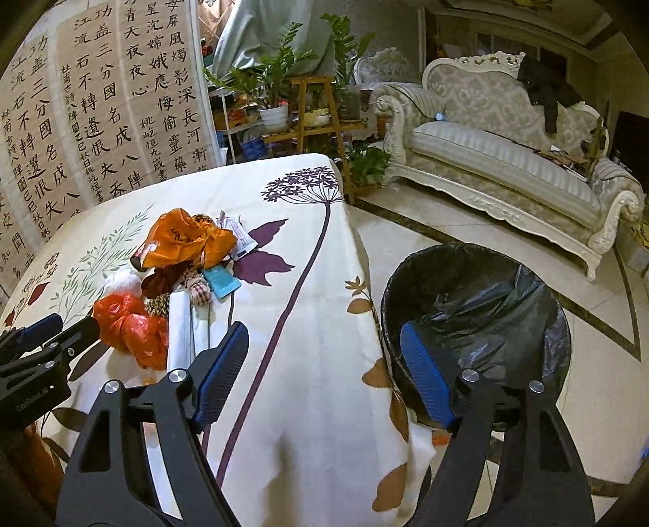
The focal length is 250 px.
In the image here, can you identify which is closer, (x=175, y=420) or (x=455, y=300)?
(x=175, y=420)

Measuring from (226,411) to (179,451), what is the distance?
10.3 cm

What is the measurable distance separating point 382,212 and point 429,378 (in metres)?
1.390

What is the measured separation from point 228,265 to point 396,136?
1.494 meters

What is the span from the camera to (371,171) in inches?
53.09

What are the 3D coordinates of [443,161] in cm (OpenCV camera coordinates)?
(69.4, -58.5, 126.8)

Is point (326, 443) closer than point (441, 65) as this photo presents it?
Yes

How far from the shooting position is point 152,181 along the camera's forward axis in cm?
83.1

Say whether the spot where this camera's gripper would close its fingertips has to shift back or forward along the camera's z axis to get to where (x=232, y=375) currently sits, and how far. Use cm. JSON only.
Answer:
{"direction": "back", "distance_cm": 4.2}

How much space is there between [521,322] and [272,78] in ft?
4.279

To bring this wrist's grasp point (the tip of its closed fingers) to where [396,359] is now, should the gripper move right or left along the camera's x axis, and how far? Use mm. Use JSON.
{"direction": "right", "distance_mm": 67}

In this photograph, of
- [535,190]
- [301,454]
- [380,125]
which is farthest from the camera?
[380,125]

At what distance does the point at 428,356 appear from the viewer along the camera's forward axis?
0.083 m

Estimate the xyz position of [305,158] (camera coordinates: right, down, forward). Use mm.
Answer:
(-36, -186, 424)

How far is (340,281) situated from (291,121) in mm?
1199

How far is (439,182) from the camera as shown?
1365 mm

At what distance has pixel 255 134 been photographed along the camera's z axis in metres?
1.314

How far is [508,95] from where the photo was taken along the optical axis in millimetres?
1126

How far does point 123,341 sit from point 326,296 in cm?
17.3

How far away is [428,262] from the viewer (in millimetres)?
344

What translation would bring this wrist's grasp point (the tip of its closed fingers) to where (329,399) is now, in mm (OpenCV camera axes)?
(1, 45, 4)

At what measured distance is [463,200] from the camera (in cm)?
131.5

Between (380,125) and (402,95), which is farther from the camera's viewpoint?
(380,125)

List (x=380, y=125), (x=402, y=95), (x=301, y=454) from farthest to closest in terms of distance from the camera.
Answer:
(x=380, y=125), (x=402, y=95), (x=301, y=454)

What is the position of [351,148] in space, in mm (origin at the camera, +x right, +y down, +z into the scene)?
(160, -714, 1455)

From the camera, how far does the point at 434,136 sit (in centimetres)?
120.3

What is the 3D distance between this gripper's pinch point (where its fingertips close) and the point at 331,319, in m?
0.048
